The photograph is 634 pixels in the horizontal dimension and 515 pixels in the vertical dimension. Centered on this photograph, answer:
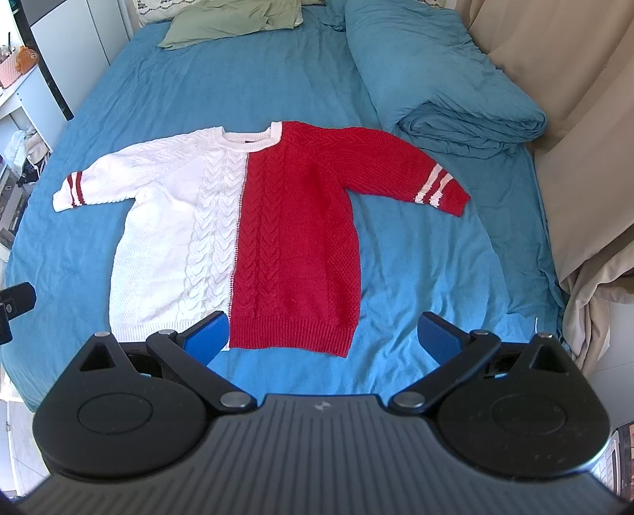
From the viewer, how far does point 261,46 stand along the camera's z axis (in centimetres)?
102.1

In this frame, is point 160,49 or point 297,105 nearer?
point 297,105

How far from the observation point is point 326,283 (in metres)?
0.604

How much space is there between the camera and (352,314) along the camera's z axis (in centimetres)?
57.5

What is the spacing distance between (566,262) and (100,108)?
1661 mm

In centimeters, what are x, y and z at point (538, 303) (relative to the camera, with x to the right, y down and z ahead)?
(56.2, 13.3, 60.7)

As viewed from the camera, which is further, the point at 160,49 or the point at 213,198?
the point at 160,49

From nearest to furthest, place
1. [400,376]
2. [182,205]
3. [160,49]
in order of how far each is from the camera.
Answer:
[400,376], [182,205], [160,49]

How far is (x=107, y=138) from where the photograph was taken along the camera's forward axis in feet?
2.517

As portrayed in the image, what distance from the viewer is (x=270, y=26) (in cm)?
102.4

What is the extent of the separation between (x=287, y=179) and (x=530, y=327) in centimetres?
71.7

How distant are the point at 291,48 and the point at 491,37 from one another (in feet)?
2.783

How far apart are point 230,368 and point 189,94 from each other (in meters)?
0.910

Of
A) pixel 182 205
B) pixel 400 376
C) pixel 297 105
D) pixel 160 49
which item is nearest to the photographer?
pixel 400 376

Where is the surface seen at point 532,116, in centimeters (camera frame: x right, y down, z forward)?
(64.1, -41.4, 65.8)

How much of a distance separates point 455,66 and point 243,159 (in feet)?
2.313

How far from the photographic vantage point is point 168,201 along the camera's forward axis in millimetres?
647

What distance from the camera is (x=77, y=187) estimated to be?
0.655 metres

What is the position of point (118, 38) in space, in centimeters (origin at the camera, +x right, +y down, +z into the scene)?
(-124.2, -130.4, 110.0)

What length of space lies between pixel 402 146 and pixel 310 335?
536 millimetres

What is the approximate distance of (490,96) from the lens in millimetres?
672

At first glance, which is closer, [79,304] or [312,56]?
[79,304]

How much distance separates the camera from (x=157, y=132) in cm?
78.5
